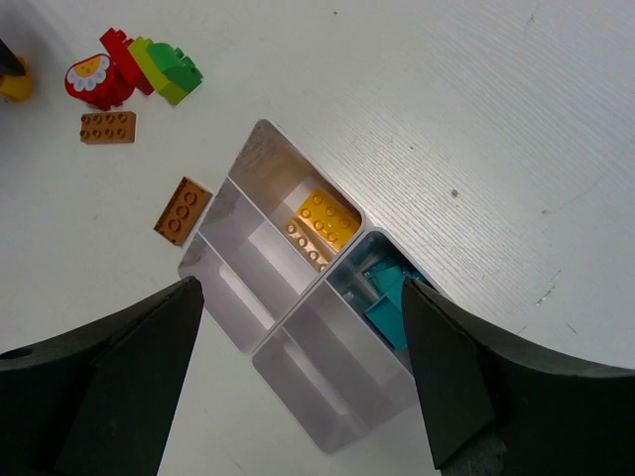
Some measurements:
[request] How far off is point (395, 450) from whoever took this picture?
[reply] 34.0cm
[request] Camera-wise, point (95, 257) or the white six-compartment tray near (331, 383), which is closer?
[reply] the white six-compartment tray near (331, 383)
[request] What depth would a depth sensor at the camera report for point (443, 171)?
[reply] 34.1cm
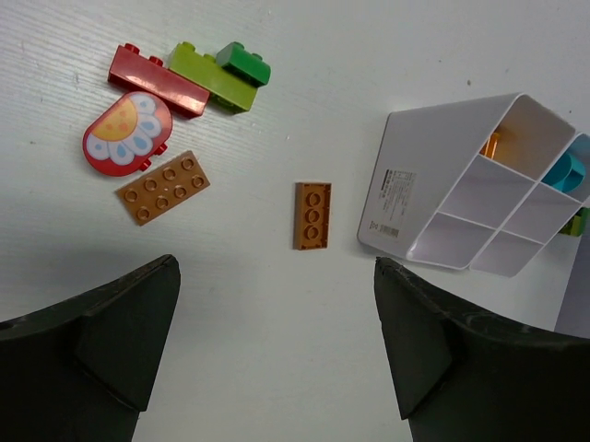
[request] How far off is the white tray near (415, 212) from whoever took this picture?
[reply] 32.3cm
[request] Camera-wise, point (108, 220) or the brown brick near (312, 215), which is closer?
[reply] point (108, 220)
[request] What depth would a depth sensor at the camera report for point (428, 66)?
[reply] 39.0cm
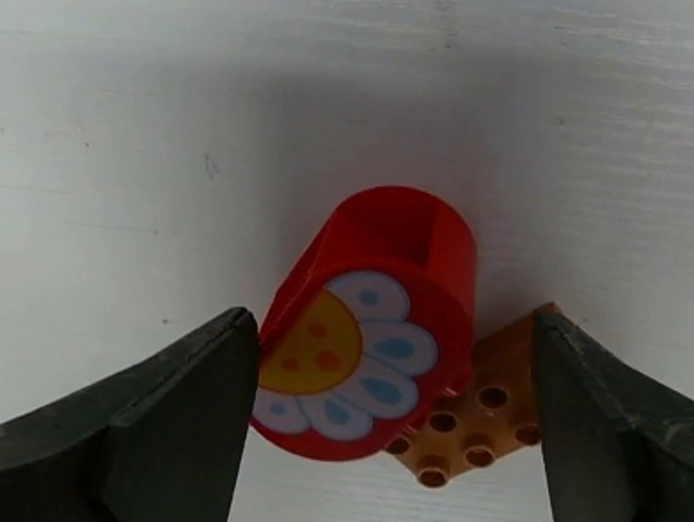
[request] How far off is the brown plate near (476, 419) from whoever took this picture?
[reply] 18.4cm
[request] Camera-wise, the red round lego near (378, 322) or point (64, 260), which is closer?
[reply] the red round lego near (378, 322)
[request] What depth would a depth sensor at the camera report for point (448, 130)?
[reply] 15.0cm
